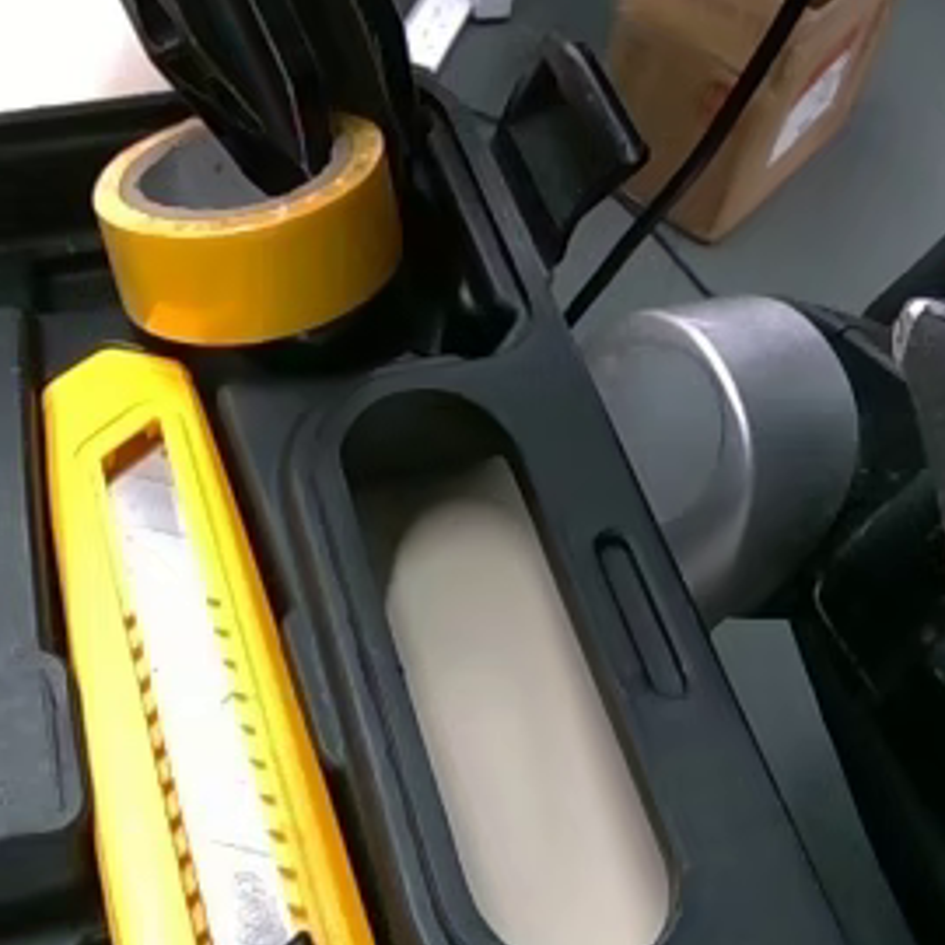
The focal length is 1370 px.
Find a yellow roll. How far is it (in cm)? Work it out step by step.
Position in the image: (225, 264)
Edge pixels: (104, 239), (398, 226)
Size in pixels = sqrt((398 - 104)^2 + (239 - 226)^2) = 294 px
Physical size ≈ 5.0 cm
Distance from the camera = focal length * physical size / size in pixels = 1370 * 5.0 / 294 = 23.3 cm
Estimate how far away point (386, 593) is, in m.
0.216
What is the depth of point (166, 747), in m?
0.187
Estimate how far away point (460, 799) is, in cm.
19.2
